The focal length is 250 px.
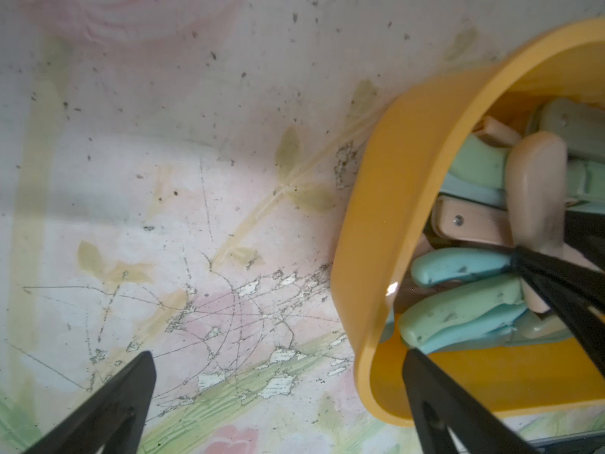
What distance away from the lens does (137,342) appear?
0.489 ft

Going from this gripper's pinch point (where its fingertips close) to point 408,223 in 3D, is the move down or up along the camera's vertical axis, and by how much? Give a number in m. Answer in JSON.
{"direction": "up", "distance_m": 0.050}

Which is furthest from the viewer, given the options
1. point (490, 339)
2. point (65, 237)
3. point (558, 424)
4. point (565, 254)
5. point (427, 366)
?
point (558, 424)

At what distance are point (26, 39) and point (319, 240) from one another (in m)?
0.153

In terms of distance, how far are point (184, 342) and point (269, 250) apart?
3.14 inches

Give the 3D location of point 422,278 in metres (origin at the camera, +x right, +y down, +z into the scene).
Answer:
(0.060, 0.024, 0.135)

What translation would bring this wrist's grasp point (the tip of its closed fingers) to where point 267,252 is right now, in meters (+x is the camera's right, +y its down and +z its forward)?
(-0.013, -0.035, 0.053)

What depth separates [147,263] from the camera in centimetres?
13.2

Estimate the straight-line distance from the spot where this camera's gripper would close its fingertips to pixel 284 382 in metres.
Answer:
0.120

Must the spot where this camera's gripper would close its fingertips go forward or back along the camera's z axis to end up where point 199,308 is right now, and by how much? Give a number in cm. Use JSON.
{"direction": "forward", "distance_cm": 5.6}

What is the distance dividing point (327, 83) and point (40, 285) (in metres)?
0.174

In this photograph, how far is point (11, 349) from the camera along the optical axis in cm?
12.9

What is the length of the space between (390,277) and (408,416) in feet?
0.260

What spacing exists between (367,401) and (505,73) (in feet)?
0.395

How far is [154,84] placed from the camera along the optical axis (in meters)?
0.103

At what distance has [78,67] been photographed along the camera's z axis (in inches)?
3.66

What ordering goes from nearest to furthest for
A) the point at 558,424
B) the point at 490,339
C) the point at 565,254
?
the point at 565,254, the point at 490,339, the point at 558,424

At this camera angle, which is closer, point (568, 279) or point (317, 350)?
point (568, 279)

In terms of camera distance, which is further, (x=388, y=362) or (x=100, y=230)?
(x=388, y=362)

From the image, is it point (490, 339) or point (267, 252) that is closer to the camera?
point (267, 252)

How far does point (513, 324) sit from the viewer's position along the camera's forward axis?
0.580 feet

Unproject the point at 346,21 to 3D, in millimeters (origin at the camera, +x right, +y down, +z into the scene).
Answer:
(19, -87, 115)

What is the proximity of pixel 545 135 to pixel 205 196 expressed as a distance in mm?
158

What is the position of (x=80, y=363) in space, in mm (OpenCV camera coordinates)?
(-134, 77, 144)

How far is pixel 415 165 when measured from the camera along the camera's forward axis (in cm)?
8.9

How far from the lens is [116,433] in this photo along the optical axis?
7.6cm

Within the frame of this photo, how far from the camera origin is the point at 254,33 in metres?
0.106
